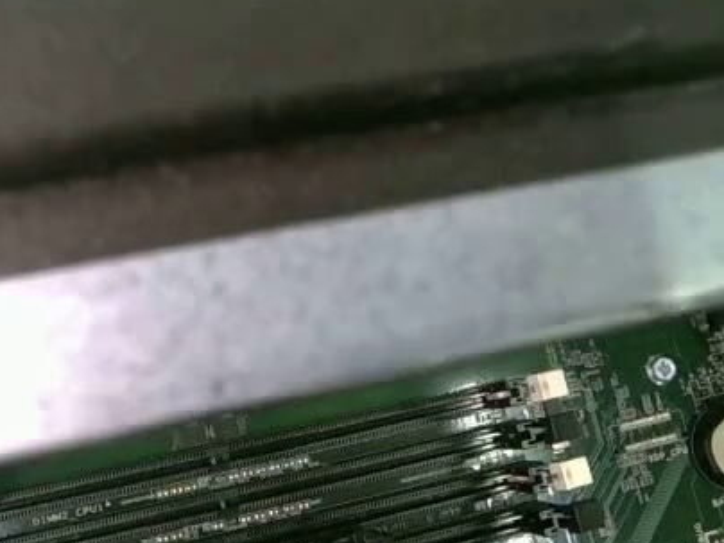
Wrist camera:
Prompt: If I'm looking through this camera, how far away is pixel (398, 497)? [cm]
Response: 17 cm

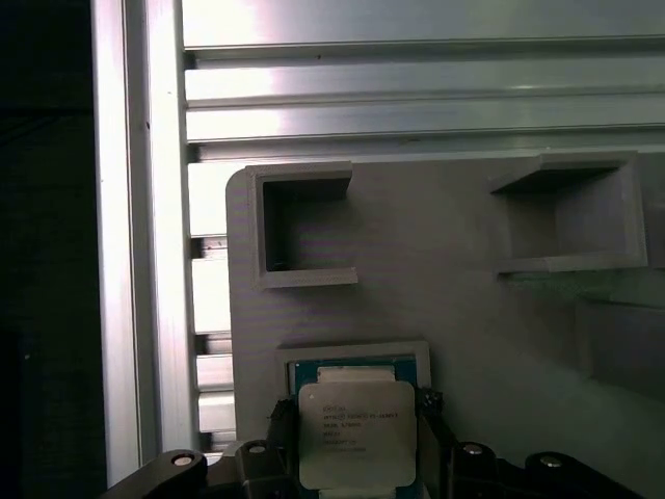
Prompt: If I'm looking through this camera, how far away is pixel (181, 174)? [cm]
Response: 17 cm

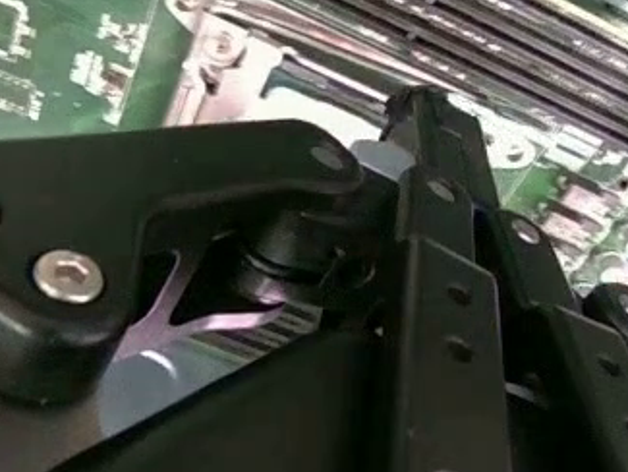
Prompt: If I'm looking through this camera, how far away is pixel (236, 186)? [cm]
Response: 10 cm

